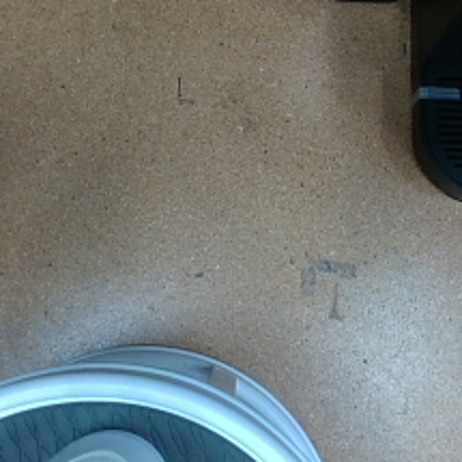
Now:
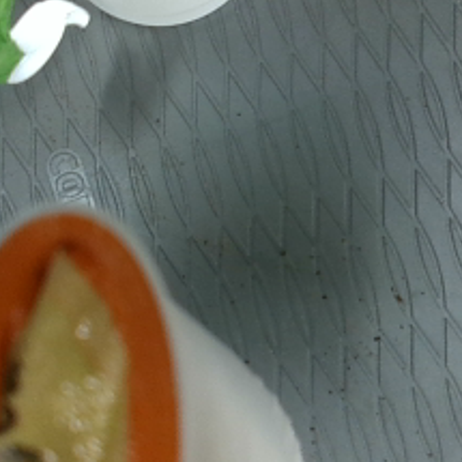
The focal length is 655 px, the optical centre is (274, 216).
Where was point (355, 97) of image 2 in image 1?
out of view
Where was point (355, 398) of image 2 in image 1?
out of view
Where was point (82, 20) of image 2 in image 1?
out of view
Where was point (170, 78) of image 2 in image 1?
out of view
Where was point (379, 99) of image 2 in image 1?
out of view
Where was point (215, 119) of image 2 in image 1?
out of view
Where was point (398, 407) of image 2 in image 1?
out of view
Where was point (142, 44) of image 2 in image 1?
out of view
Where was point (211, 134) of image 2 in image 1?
out of view
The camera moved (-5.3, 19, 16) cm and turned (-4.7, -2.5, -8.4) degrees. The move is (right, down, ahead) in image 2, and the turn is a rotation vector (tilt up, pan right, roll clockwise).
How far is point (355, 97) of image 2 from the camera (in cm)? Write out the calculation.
Match in image 1: out of view, so can't triangulate
Depth ≈ 19.4 cm
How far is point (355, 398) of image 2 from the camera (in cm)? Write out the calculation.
Match in image 1: out of view, so can't triangulate
Depth ≈ 19.0 cm
